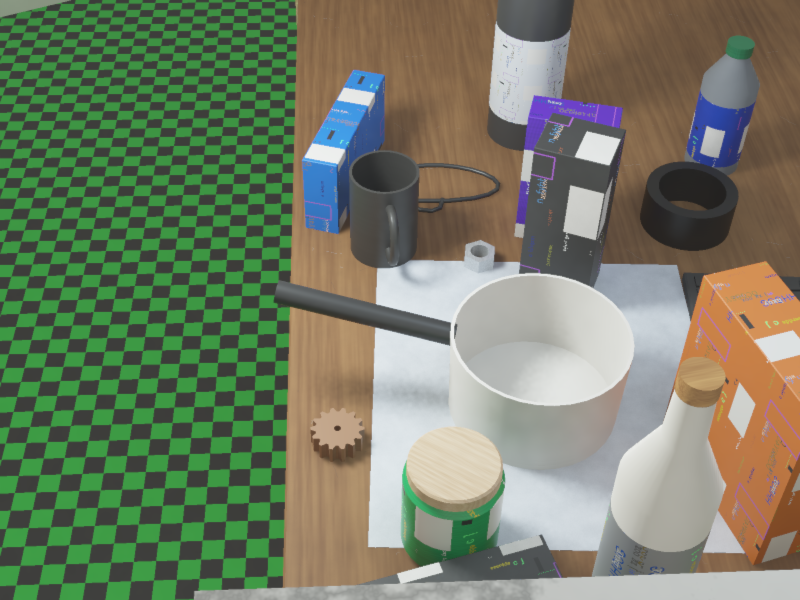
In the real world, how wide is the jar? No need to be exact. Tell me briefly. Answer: It measures about 83 millimetres.
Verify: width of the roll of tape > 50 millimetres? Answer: Yes.
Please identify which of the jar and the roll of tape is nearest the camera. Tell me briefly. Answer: Pretty sure it's the jar.
